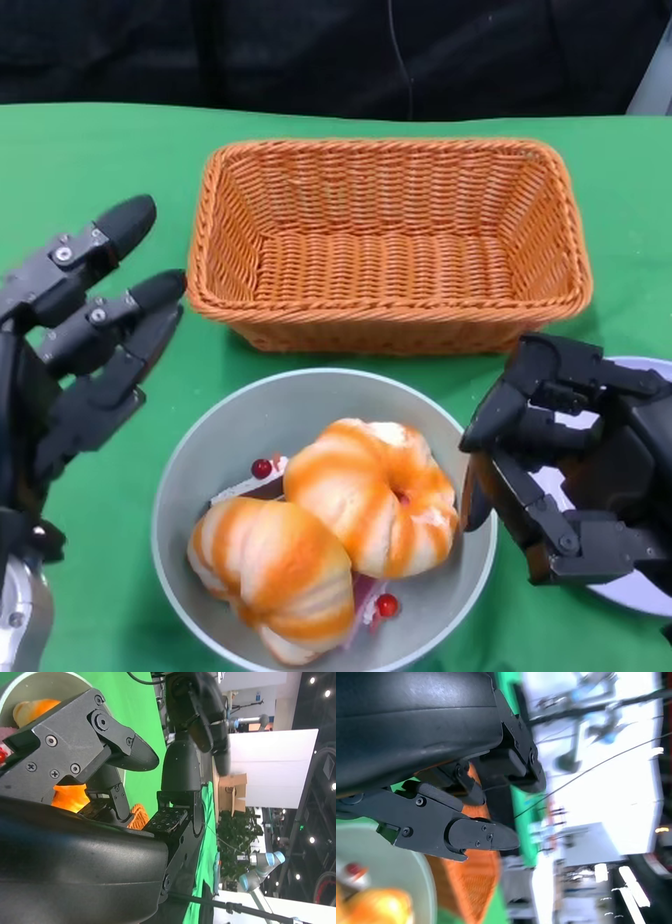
How far off is the basket @ (475, 882) from whoever took this picture? Round it. Answer: 48 centimeters.
How far off is the spot at pixel (643, 807) from whoever took this picture? Round it. Answer: 196 centimeters.
How far off is the bowl @ (399, 861) from whoever took this picture? Round it. Answer: 25 centimeters.
How far off is the spot at pixel (602, 811) from whoever took this picture? Round it. Answer: 208 centimeters.
How far off is the spot at pixel (543, 720) from whoever took this picture? Round it. Answer: 79 centimeters.
How far off is the spot at pixel (622, 848) from whoever took this picture? Round it. Answer: 227 centimeters.
Distance from the basket @ (475, 882) to the spot at pixel (636, 841)? Round it. Answer: 227 centimeters.
How much is the distance from the bowl @ (399, 861) to the spot at pixel (622, 848)? Round it. Answer: 251 centimeters.
